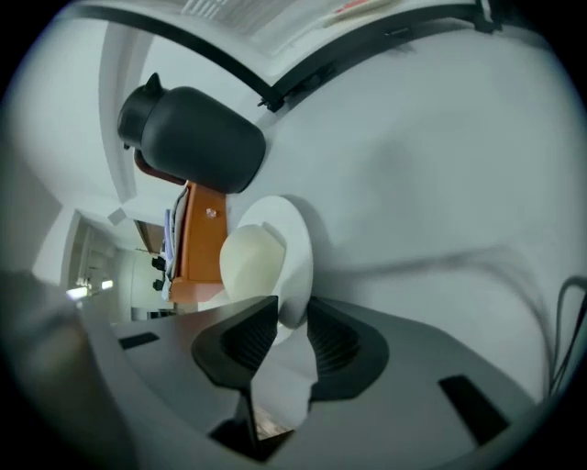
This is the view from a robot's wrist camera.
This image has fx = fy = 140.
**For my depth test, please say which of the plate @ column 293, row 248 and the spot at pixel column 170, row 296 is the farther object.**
the spot at pixel column 170, row 296

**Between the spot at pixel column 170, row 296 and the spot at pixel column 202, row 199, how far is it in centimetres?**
18.7 centimetres

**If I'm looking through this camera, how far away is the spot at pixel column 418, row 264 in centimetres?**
6.7 centimetres

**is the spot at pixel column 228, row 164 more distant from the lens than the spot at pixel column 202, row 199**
no

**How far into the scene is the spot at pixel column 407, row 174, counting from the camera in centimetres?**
7.7 centimetres

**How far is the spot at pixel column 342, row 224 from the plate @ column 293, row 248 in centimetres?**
4.8 centimetres

